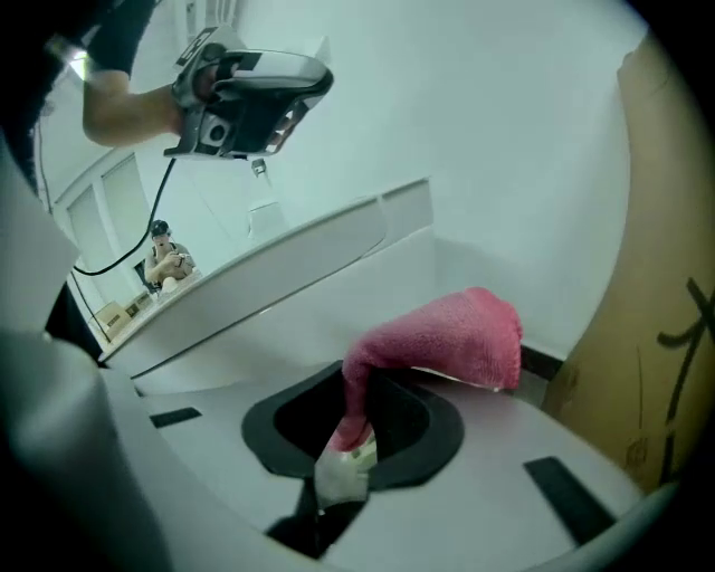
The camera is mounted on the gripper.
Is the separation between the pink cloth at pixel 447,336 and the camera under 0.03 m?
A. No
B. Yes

A.

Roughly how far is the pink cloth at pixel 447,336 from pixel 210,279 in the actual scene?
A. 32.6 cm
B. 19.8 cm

B.

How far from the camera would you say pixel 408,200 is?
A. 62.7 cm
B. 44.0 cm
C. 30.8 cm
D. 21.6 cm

D.

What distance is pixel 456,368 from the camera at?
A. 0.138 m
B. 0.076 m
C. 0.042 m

B.

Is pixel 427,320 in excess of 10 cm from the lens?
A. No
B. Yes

A.

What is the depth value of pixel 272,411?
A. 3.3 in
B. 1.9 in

B.

